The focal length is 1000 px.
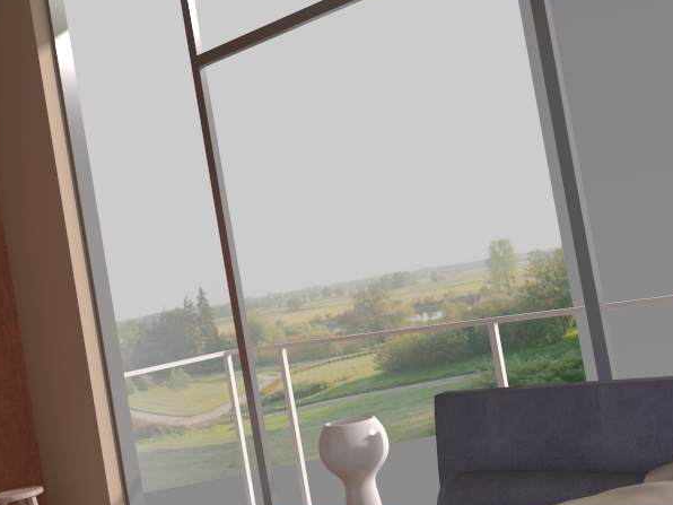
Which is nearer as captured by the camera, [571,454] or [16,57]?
[571,454]

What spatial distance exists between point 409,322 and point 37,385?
1741 cm

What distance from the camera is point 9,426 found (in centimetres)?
517

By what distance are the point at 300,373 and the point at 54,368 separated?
16983 millimetres

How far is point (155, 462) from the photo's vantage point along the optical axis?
21433 mm

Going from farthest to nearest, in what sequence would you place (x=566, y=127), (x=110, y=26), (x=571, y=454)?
(x=110, y=26) → (x=566, y=127) → (x=571, y=454)

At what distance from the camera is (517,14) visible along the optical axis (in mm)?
23016

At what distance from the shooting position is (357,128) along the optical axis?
22.4 meters

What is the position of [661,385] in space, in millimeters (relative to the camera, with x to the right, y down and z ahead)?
(835, 342, 2569)

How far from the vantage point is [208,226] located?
71.7 feet

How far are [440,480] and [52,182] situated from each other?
2.78 meters

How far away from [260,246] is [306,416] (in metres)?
3.84

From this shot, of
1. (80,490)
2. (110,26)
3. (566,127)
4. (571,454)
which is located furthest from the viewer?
(110,26)

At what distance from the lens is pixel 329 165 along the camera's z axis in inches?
876

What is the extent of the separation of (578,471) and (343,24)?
67.8 feet

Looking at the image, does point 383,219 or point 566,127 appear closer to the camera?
point 566,127

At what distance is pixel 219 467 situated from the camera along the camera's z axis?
21.6 meters

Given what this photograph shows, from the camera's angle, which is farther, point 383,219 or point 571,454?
point 383,219

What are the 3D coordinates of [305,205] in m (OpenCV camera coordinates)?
(-0.68, -1.05, 22.14)

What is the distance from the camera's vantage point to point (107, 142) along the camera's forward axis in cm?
2166

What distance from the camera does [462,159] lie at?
2266 cm

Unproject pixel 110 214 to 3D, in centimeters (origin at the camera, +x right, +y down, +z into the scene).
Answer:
(-487, -83, 2158)

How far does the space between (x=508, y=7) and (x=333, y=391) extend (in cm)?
964
